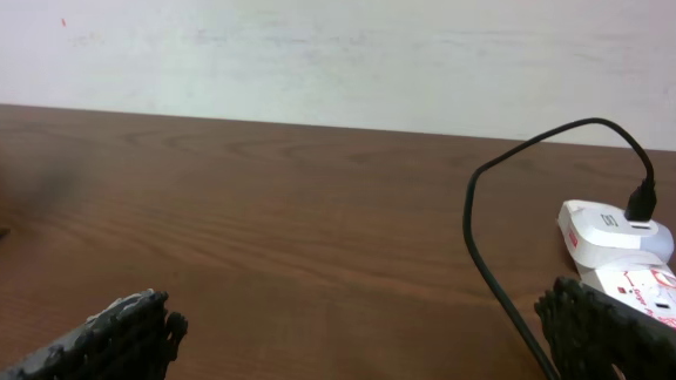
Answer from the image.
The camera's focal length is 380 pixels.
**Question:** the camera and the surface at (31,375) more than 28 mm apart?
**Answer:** yes

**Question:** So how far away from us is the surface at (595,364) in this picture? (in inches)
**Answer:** 3.1 in

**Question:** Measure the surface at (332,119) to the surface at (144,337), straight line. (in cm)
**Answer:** 55.9 cm

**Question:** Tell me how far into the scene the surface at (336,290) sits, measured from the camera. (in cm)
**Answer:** 32.8 cm

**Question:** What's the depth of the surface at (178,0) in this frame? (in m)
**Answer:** 0.586 m

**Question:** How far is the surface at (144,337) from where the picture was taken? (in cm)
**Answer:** 8.4 cm

